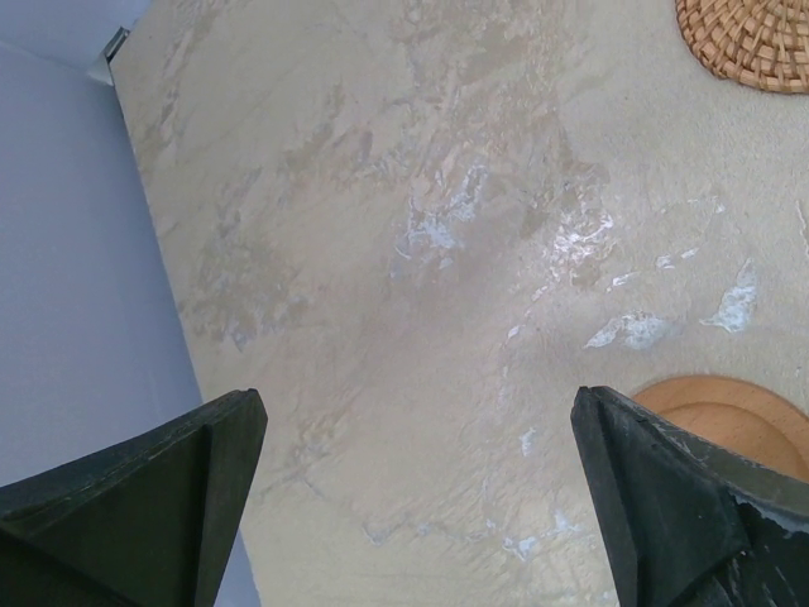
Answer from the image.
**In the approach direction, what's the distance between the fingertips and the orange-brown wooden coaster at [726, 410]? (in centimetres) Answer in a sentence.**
The approach depth from the fingertips to the orange-brown wooden coaster at [726, 410] is about 3cm.

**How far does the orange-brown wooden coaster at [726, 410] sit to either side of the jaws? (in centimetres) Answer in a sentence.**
Compared with the fingertips, the orange-brown wooden coaster at [726, 410] sits off to the side by 11cm right.

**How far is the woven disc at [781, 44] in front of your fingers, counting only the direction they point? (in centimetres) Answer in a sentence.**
The woven disc at [781, 44] lies ahead of the gripper tips, along the gripper axis, by 13cm.

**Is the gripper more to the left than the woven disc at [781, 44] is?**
yep

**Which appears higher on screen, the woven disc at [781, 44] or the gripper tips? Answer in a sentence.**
The woven disc at [781, 44] is higher in the image.

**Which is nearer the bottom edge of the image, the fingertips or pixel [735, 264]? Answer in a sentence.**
The fingertips are closer to the bottom edge than pixel [735, 264].

